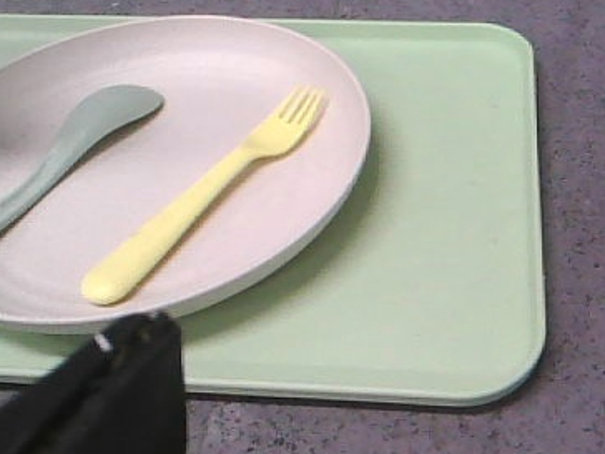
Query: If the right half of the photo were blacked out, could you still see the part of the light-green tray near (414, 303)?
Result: no
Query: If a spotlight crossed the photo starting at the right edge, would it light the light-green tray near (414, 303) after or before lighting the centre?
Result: before
